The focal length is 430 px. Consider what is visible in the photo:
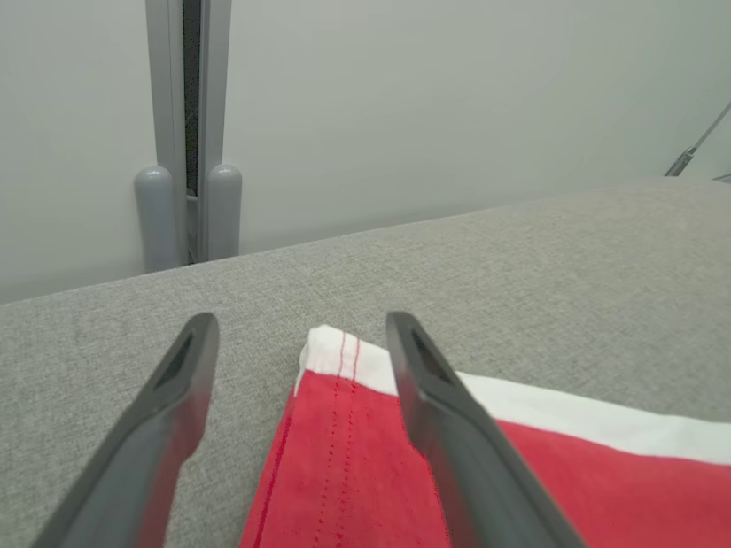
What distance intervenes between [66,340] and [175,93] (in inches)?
11.58

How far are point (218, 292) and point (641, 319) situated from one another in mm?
220

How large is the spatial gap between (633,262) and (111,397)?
0.31m

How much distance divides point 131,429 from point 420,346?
59 mm

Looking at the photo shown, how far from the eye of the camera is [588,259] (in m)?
0.29

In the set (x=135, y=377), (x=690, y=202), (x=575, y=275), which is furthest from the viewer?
(x=690, y=202)

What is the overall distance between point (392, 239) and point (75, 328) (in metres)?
0.17

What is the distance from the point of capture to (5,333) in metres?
0.14

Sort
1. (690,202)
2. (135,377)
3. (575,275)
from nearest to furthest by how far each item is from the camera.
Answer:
(135,377) < (575,275) < (690,202)

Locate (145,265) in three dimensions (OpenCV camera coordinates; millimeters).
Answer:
(-240, -11, 454)

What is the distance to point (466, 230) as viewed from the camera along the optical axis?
0.29 m

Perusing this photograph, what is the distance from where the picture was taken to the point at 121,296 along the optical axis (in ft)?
0.56

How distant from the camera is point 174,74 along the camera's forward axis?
0.36 m

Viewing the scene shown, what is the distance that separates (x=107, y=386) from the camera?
0.441 ft

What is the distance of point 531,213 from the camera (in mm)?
332

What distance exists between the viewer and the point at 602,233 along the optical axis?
331 millimetres

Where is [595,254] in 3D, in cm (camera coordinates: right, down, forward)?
(14.8, -1.2, 29.9)

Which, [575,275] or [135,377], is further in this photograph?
[575,275]

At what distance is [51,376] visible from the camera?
5.20 inches

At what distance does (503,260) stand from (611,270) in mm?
76

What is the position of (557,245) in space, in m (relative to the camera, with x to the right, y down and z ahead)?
(0.123, -0.018, 0.296)
